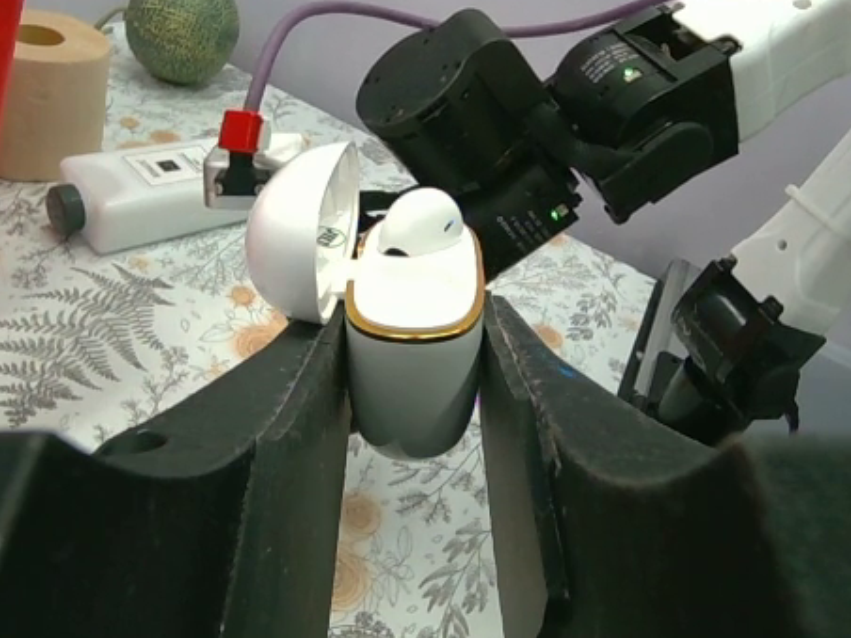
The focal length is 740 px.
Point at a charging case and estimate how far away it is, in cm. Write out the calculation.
Position in the image: (413, 307)
Endpoints: (292, 160), (471, 408)
Size in the image = sqrt((471 - 292)^2 + (408 - 160)^2) = 306 px
Actual size ≈ 5.0 cm
Distance = focal length * actual size / size in the image = 740 * 5.0 / 306 = 12.1 cm
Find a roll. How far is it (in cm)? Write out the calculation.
Position in the image: (53, 110)
Endpoints: (43, 180), (70, 18)
Size in the image = sqrt((70 - 43)^2 + (180 - 18)^2) = 164 px
Actual size ≈ 13.5 cm
Distance = focal length * actual size / size in the image = 740 * 13.5 / 164 = 60.9 cm
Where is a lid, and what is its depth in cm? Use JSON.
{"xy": [300, 232], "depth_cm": 11.1}
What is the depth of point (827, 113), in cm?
70.4
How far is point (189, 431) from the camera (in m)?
0.08
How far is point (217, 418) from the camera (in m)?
0.08
